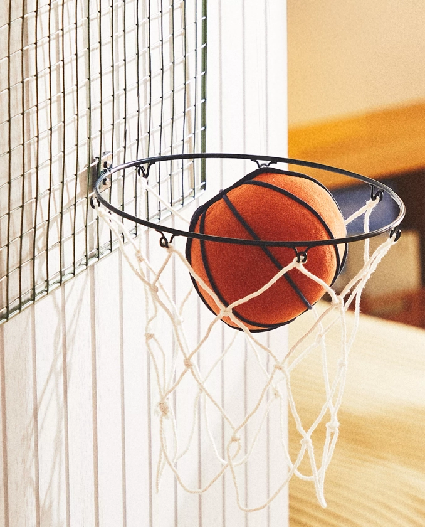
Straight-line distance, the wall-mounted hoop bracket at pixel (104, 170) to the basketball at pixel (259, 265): 0.243 metres.
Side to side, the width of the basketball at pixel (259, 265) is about 0.125 metres.
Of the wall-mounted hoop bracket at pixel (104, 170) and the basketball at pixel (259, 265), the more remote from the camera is the wall-mounted hoop bracket.
